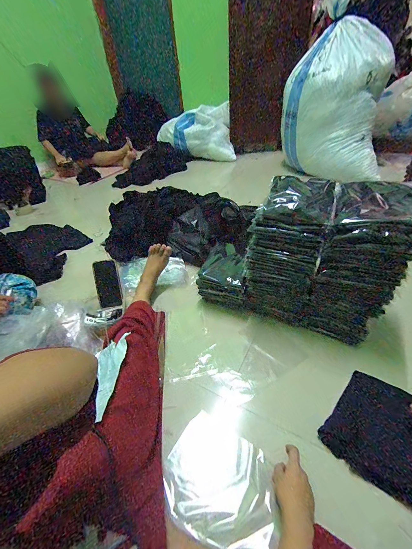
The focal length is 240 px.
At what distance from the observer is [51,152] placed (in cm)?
219.2

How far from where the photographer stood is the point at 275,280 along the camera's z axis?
67.6 centimetres

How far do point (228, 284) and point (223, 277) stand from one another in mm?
28

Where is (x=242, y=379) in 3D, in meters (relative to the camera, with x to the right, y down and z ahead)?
(0.098, 0.273, 0.633)

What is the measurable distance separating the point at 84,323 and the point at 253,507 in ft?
1.988

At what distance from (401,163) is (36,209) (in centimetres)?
262.7

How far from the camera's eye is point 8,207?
1.679 metres

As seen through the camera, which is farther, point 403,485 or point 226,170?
point 226,170

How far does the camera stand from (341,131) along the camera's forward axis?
4.607 feet

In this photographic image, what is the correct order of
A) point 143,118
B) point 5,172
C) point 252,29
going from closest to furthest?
point 5,172
point 252,29
point 143,118

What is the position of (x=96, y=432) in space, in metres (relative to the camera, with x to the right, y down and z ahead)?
(-0.198, 0.287, 0.441)

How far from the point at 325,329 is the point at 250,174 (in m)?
1.853

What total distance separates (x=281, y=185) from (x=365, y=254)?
257mm

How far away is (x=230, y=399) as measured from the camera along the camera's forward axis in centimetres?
59.9

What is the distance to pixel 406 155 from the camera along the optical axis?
1800 millimetres

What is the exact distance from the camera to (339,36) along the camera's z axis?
1.269 meters

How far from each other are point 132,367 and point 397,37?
7.495 feet

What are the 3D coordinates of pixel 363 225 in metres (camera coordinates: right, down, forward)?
(0.320, -0.099, 0.488)

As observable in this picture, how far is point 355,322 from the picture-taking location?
0.635 metres

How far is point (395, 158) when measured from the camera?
1829mm

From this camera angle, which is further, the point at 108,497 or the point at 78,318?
the point at 78,318

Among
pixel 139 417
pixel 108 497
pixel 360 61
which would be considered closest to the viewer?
pixel 108 497

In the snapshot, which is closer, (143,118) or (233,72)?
(233,72)
